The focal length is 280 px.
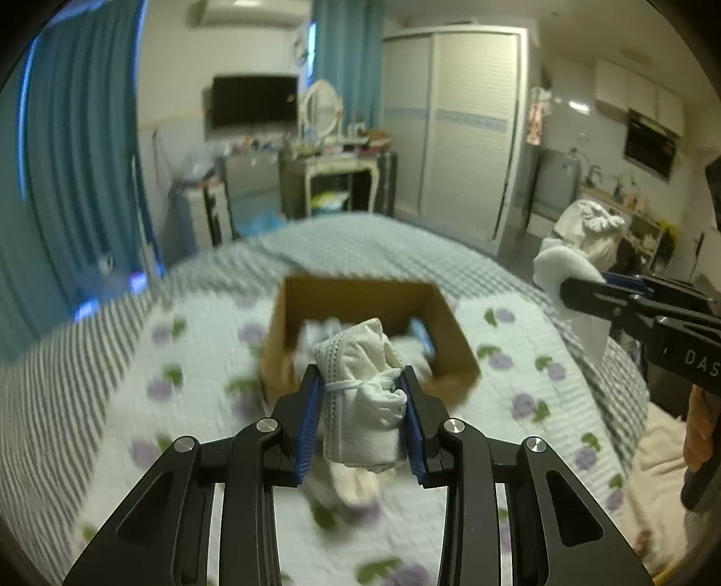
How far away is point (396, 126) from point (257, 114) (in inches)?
53.95

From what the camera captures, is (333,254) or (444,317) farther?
(333,254)

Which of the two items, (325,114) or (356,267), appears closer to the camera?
(356,267)

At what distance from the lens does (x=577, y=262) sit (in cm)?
11.9

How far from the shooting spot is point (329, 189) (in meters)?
2.36

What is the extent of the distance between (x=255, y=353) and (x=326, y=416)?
309 millimetres

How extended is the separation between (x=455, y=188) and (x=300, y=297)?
2.30 meters

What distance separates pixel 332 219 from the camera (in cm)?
79.0

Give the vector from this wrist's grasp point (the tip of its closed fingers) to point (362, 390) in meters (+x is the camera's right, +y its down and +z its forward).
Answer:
(0.002, -0.003, -0.032)

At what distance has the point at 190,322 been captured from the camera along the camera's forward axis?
0.40 m

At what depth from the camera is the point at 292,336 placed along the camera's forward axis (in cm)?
40.7

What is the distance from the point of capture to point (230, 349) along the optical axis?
378mm

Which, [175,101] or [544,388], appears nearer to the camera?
[544,388]

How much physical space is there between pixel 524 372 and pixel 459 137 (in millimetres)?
2269

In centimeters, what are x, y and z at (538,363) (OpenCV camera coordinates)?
(31.2, 10.5, 39.7)

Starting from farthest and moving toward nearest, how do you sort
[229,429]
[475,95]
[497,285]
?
[475,95]
[497,285]
[229,429]

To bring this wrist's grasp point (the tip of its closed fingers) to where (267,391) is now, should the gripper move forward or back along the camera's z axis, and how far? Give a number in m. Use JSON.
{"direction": "forward", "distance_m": 0.094}

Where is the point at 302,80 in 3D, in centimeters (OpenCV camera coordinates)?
(-45.9, -186.5, 175.1)

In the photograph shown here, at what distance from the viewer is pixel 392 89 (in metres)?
2.17

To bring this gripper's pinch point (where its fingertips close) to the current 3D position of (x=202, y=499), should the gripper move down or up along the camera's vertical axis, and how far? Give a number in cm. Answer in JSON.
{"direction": "down", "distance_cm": 2.1}

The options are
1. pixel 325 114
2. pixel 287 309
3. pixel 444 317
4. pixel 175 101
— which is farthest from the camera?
pixel 325 114

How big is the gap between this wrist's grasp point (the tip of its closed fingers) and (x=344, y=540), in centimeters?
21.5

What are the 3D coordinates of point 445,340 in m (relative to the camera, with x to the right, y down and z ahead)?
(0.115, 0.048, 0.345)

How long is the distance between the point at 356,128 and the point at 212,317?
8.222 ft

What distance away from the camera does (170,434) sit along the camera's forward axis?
10.36 inches

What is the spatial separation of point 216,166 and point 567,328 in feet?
6.34

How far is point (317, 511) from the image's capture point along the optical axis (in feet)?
0.75
